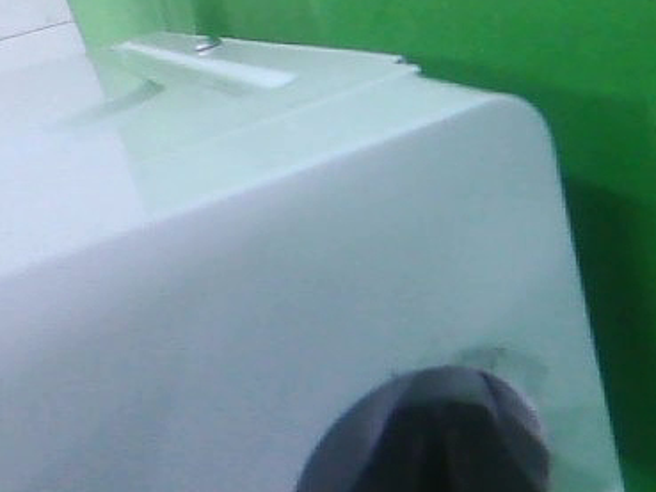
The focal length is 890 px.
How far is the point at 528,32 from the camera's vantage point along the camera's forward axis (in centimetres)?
13.3

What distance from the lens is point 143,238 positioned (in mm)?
93

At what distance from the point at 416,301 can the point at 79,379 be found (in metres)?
0.037

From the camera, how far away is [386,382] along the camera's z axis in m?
0.103

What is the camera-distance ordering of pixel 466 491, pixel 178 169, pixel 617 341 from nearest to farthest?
pixel 466 491
pixel 178 169
pixel 617 341

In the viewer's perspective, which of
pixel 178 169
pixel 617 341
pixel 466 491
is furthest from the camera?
pixel 617 341

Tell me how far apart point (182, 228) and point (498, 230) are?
0.119 feet

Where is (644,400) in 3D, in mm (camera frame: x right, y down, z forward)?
(50, 25, 137)

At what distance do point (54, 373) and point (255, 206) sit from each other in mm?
26

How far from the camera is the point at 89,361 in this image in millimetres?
92

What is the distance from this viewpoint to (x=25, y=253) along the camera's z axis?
0.095 m

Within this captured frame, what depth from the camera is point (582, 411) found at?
0.369 ft

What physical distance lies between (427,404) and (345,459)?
0.011 meters

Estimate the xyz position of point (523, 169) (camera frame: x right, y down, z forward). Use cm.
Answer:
(2.3, -0.9, 10.3)

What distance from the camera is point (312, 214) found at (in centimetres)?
9.7

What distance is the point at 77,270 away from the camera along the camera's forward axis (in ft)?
0.297

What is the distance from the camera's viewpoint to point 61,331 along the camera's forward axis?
0.091m

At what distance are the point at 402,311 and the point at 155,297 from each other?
0.027m

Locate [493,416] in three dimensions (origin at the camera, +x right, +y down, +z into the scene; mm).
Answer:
(20, 21, 106)

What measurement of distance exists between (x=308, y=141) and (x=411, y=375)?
3.1cm

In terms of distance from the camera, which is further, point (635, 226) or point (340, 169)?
point (635, 226)

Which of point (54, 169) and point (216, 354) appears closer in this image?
point (216, 354)
